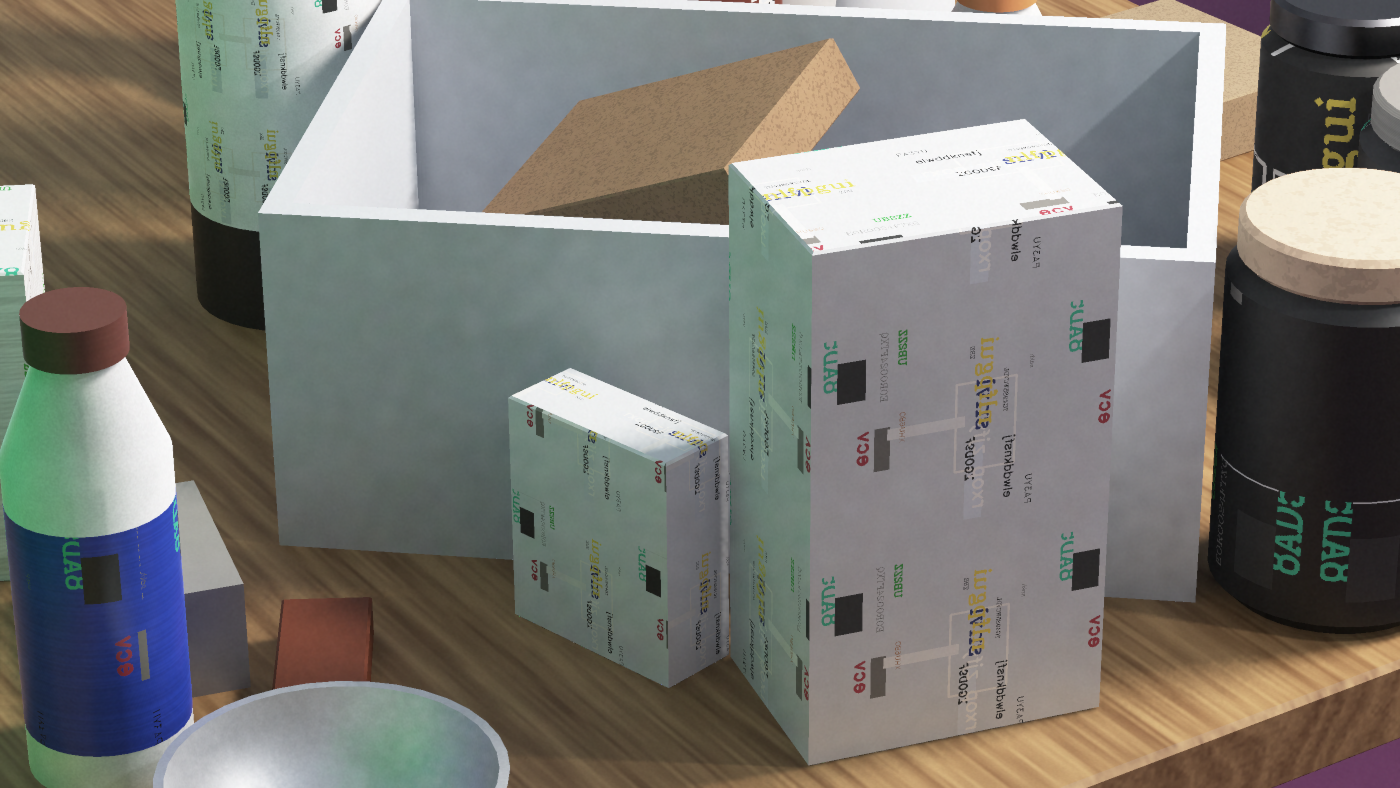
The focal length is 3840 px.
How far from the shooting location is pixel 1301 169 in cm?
139.3

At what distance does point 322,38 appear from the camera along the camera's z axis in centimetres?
136.2

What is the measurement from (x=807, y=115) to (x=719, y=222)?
0.169 ft

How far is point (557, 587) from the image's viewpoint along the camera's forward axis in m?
1.203

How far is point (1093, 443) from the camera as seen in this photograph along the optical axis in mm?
1127

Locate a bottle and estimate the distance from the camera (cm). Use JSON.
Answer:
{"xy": [93, 551], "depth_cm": 109.2}

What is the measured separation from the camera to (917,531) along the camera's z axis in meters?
1.119

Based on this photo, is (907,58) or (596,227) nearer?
(596,227)

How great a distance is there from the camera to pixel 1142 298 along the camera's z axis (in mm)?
1183

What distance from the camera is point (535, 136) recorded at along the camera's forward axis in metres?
1.397

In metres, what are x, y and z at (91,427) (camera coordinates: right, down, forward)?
(-0.171, 0.009, 1.082)

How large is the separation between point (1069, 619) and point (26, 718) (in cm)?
31.2

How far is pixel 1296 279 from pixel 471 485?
0.906 ft

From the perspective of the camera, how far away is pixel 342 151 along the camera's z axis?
1.285 m

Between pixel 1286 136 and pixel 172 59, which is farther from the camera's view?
pixel 172 59

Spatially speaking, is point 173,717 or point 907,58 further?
point 907,58

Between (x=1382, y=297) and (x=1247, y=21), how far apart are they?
2.530 meters

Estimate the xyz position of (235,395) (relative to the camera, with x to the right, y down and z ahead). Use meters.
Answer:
(-0.165, 0.001, 1.363)
